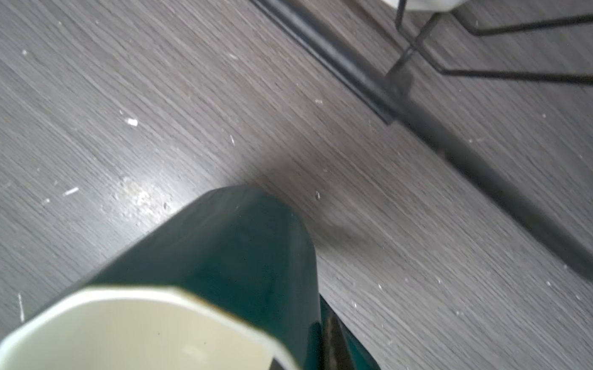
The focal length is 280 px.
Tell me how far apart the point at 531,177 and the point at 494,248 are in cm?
4.6

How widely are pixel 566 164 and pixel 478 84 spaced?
72 millimetres

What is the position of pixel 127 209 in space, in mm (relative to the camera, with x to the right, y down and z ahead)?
(-101, 13, 180)

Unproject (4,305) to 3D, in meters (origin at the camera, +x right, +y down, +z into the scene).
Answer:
(-0.183, 0.070, 0.196)

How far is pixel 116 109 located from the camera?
169mm

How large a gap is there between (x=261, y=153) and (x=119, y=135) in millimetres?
83

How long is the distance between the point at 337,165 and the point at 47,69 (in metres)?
0.173

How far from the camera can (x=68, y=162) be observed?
6.97 inches

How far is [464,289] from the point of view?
0.178 m

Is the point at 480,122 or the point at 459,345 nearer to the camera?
the point at 480,122

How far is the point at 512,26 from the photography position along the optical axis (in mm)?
147

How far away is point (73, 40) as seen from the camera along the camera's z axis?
164 mm

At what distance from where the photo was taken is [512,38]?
149mm

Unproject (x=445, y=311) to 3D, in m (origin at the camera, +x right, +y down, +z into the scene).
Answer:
(0.095, 0.075, 0.181)

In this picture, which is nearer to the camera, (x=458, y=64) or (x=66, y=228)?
(x=458, y=64)

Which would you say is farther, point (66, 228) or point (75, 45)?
point (66, 228)

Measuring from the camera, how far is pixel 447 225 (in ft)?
0.561

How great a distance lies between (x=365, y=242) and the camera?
17.6 cm

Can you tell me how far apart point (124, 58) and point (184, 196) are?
3.13 inches

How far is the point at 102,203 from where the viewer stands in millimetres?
180

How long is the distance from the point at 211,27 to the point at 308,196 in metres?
0.105
